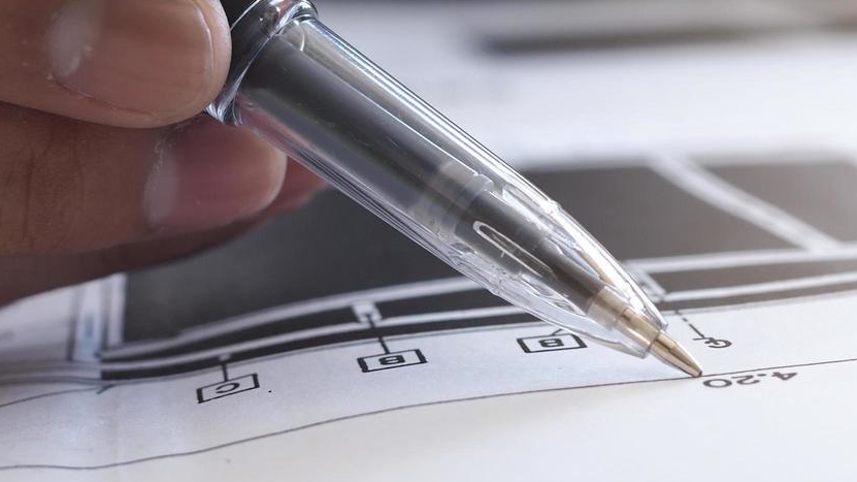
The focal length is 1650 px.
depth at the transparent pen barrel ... 0.128 meters
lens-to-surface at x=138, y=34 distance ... 0.124 meters
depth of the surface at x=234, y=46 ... 0.131 meters
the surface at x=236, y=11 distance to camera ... 0.131 meters
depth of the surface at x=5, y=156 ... 0.132 meters
